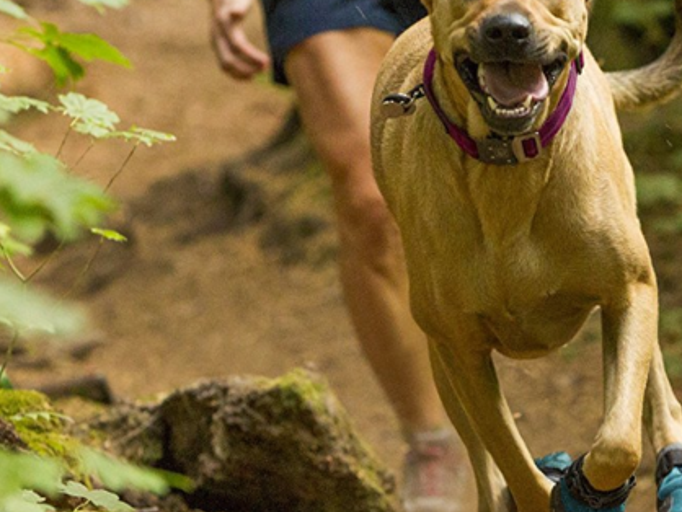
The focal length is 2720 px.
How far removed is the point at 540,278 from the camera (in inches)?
261

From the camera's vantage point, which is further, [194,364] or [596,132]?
[194,364]

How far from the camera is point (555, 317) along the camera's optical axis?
688 centimetres

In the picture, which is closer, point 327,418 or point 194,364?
point 327,418

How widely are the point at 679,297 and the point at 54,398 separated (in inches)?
224

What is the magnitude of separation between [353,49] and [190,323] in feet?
27.6

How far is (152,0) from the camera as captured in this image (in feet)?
94.6

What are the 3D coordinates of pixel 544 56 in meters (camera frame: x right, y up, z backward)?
(0.46, 0.45, -6.17)

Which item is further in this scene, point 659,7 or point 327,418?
point 659,7

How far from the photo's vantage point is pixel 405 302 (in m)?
9.85

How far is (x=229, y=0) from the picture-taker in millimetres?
10087

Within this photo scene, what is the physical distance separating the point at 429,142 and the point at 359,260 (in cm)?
294

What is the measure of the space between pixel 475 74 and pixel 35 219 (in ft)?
8.70

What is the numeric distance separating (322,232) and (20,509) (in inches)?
541

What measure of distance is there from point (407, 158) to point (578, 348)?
789cm

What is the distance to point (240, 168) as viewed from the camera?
66.5ft

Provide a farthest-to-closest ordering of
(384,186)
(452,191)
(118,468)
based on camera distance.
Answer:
(384,186) > (452,191) > (118,468)

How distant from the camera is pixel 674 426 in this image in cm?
725

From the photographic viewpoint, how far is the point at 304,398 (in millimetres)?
9111

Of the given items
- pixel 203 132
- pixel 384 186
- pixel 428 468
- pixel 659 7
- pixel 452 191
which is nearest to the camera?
pixel 452 191

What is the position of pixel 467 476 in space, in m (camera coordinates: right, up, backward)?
(0.49, -0.85, -10.44)

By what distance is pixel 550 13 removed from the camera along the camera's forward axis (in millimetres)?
6375

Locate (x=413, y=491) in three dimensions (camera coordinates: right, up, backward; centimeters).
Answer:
(27, -88, -1013)
